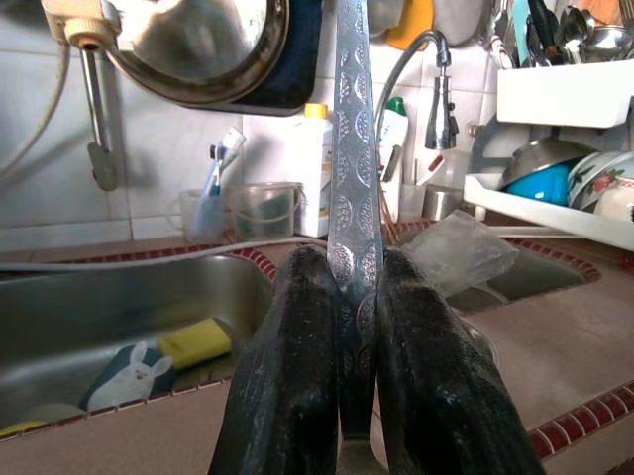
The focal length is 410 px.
how far away is point (298, 270) from the camera in this shot
A) 0.083 m
B) 0.176 m
A
how far away is point (445, 44) from the camera in this shot
A) 2.046 m
B) 1.121 m
C) 0.614 m
D) 0.336 m
C
how far away is point (411, 205) from the camera in this shot
A) 0.823 m
B) 0.521 m
A
how far away is point (409, 151) from the camera in this shot
A) 1.480 m
B) 0.857 m
B
how far away is point (225, 76) from the camera in this shot
A) 1.001 m
B) 0.565 m
B
how far away is point (416, 114) from the camera in this shot
A) 0.448 m
B) 1.568 m
C) 0.838 m
C
Work out how far point (571, 217) is from the camera's viewpoint.
A) 0.660 m
B) 1.304 m
A
